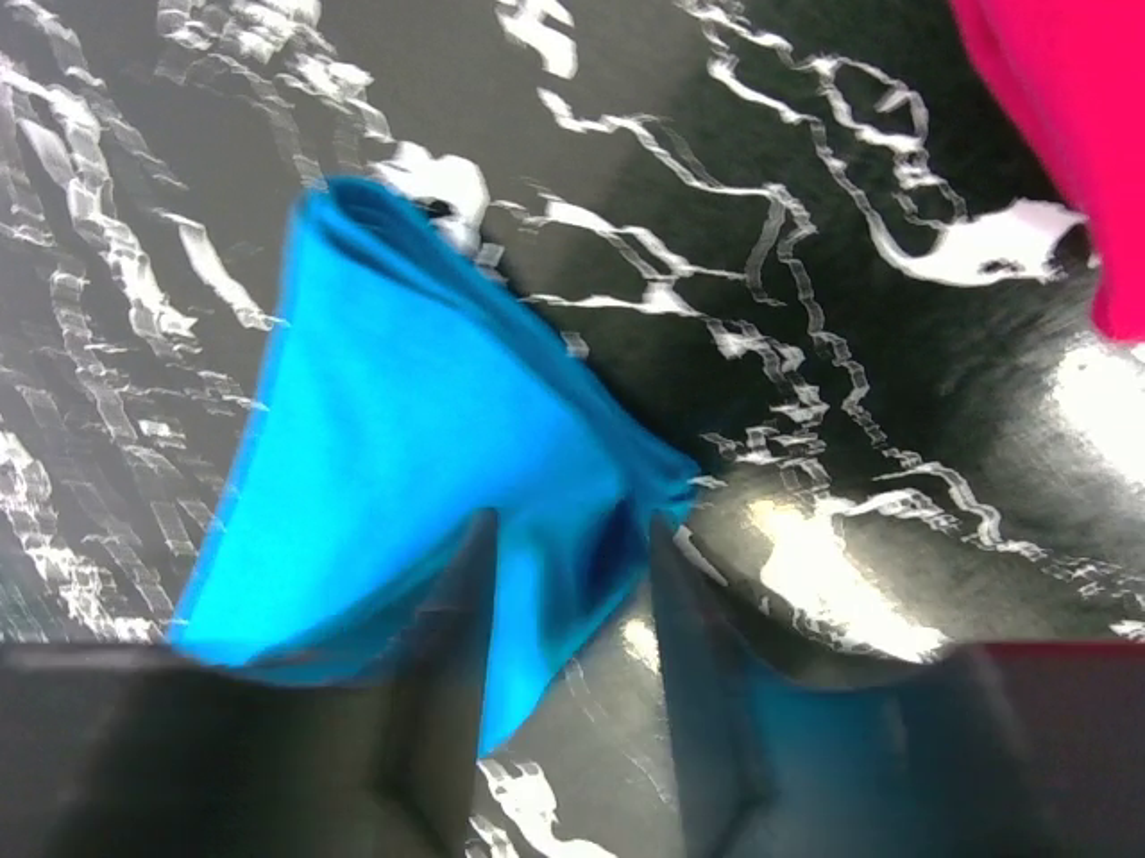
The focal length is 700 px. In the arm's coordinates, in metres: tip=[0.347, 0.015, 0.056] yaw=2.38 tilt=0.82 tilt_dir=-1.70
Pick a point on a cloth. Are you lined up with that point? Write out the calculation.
Cloth: pixel (426, 403)
Going straight down, the gripper lands at: (646, 485)
Error right in the image ≈ -0.065 m
Error up in the image ≈ 0.017 m
Image right, in the arm's axes = (cos(yaw), sin(yaw)) = (cos(2.38), sin(2.38)) = (-0.724, 0.690)
Image up, in the arm's axes = (-sin(yaw), cos(yaw)) = (-0.690, -0.724)
Move = error right × image right + error up × image up = -0.065 × (-0.724, 0.690) + 0.017 × (-0.690, -0.724) = (0.035, -0.057) m
Goal = tip + move = (0.347, 0.015) + (0.035, -0.057) = (0.382, -0.042) m
Length of the move = √(0.035² + (-0.057)²) = 0.067 m
Lined up (within 0.02 m)? 0.067 ≥ 0.02, so no
